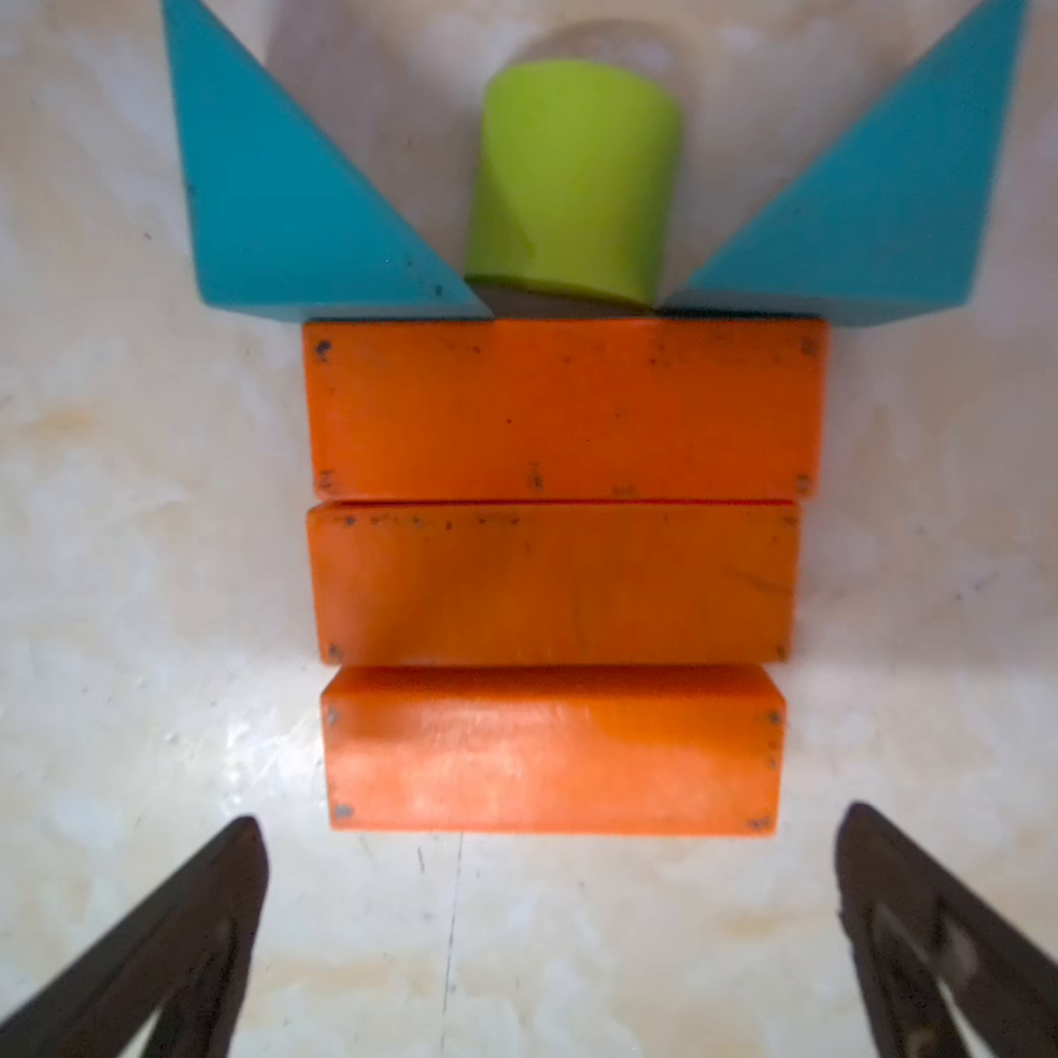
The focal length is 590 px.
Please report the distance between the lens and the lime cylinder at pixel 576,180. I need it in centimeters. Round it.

The camera is 9 cm from the lime cylinder at pixel 576,180.

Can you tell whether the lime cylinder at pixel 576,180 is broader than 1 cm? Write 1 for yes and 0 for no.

1

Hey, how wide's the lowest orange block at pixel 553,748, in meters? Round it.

Around 0.03 m, I'd say.

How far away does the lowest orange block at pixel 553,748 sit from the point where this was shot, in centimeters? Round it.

Approximately 11 cm.

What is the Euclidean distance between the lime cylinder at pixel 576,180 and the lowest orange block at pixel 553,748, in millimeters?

That's roughly 92 mm.

